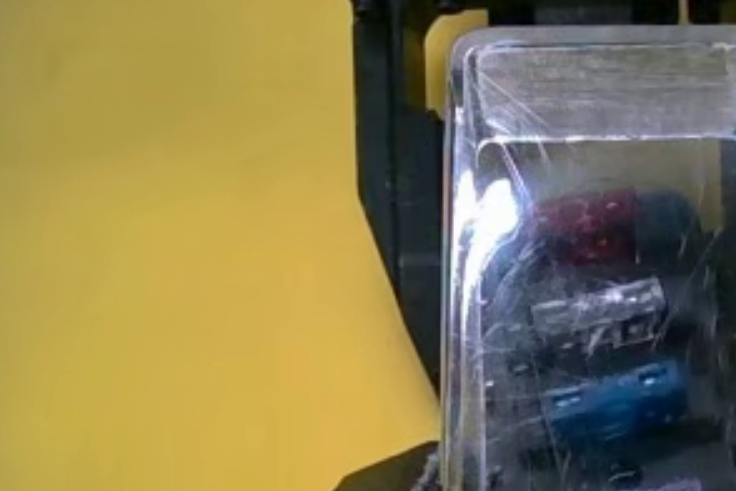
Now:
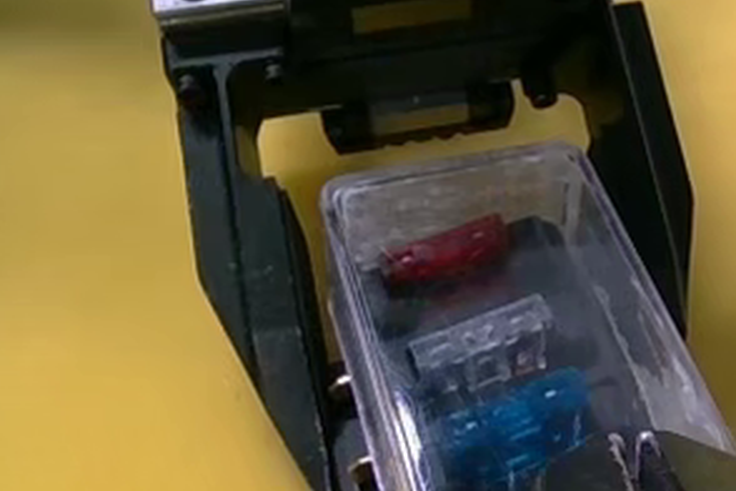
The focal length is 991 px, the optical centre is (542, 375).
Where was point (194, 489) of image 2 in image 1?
[335, 377]
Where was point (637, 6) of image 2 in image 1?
out of view
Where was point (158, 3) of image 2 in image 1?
out of view
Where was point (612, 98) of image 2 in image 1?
out of view
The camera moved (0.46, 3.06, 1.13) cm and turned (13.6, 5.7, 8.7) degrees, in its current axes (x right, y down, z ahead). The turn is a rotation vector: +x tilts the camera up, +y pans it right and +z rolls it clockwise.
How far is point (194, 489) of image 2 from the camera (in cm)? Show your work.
Match in image 1: (335, 377)
Lens distortion: small
Corrected for the turn = (335, 377) rotated by (-13.6, -5.7, -8.7) degrees = (242, 661)
Parallax in y = 661 - 489 = 172 px
Pixels from centre = 661 - 375 = 286 px
Depth = (focal length * move down - pixels from centre * move ahead) / parallax = (991 * 3.06 - 286 * 1.13) / 172 = (3032.46 - 323.18) / 172 = 2709.28 / 172 = 15.8 cm
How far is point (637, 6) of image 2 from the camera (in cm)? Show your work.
Match in image 1: out of view, so can't triangulate
Estimated depth: about 16.9 cm
